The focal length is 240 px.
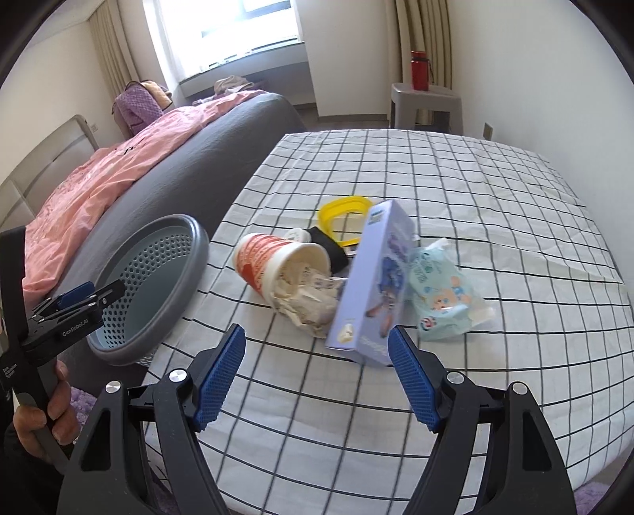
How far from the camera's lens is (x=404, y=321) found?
0.213 metres

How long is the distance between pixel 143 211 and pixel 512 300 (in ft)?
2.185

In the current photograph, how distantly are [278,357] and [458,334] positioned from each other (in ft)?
0.527

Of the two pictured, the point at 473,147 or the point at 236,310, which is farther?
the point at 473,147

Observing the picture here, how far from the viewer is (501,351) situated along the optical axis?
0.170m

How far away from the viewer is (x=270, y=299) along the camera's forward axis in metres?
0.198

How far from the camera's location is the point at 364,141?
0.470 meters

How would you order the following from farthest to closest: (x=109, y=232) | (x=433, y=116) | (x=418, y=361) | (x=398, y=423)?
(x=433, y=116) → (x=109, y=232) → (x=398, y=423) → (x=418, y=361)

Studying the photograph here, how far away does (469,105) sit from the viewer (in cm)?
100.1

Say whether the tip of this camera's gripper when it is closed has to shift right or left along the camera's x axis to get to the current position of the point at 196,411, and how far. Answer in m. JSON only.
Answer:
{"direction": "left", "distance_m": 0.039}

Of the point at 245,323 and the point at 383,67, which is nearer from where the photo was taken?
the point at 245,323

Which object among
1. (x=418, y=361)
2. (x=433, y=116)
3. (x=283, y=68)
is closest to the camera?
(x=418, y=361)

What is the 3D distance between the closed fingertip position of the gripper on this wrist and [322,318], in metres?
0.060

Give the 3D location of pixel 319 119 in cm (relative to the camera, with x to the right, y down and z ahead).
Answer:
(2.3, -125.1, 182.1)

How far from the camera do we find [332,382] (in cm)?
18.9

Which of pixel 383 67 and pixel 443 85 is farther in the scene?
pixel 383 67

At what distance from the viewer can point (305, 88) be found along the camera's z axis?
1.893 metres

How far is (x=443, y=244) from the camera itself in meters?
0.259

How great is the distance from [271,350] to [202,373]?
14.7 centimetres

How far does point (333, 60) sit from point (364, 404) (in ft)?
6.778

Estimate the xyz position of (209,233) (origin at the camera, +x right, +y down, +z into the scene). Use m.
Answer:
(-0.303, -0.089, 0.630)

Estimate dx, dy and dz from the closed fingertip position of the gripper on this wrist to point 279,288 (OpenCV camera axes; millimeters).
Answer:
(-31, -18, 64)

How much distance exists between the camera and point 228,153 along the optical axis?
66.8 cm

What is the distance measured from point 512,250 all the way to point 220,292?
0.362 metres

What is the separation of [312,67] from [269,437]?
213.7 cm

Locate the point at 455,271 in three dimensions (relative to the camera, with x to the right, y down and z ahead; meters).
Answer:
(0.123, 0.006, 0.192)

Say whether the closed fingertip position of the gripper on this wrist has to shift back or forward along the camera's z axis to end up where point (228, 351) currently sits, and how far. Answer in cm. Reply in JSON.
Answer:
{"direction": "back", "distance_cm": 3.6}
